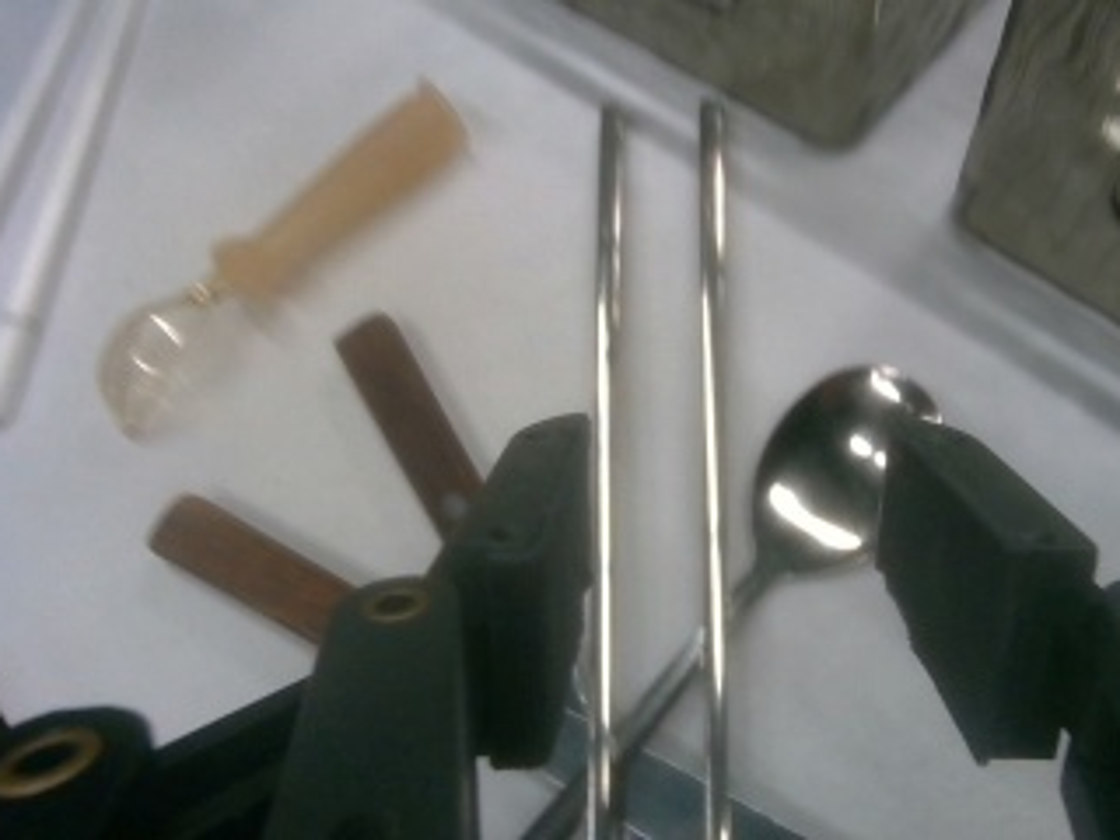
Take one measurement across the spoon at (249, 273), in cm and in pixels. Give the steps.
Physical span ≈ 12.7 cm
Edge pixels: (106, 400), (444, 102)
Span in the image = √((444 - 106)² + (400 - 102)²) = 451 px
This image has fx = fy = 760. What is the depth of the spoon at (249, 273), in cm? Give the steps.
Depth = focal length · physical span / span in the image = 760 · 12.7 / 451 = 21.4 cm
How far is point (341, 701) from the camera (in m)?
0.056
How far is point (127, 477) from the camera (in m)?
0.201
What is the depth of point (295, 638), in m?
0.179
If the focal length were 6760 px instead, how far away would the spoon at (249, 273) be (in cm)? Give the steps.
Depth = focal length · physical span / span in the image = 6760 · 12.7 / 451 = 190.4 cm
